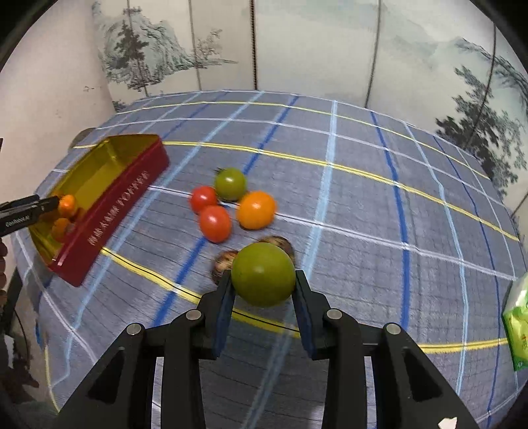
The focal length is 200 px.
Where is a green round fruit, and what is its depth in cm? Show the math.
Location: (262, 279)
Opposite edges: (260, 242), (265, 307)
Span in the image = sqrt((265 - 260)^2 + (307 - 242)^2) = 65 px
Real span ≈ 3.5 cm
Distance = focal length * real span / span in the image = 200 * 3.5 / 65 = 10.8 cm
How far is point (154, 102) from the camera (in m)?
0.538
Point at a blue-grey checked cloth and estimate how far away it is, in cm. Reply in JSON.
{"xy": [363, 211], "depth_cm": 21.4}
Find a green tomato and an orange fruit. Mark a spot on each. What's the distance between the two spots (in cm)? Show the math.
Green tomato: at (230, 183), depth ≈ 20.6 cm
Orange fruit: at (256, 210), depth ≈ 18.4 cm
Gap in the image plane ≈ 4.0 cm
Depth gap = 20.6 - 18.4 = 2.2 cm
Distance = sqrt(gap in the image plane^2 + depth gap^2) = sqrt(4.0^2 + 2.2^2) = 4.6 cm
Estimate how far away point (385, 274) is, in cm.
16.6
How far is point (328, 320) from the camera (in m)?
0.072
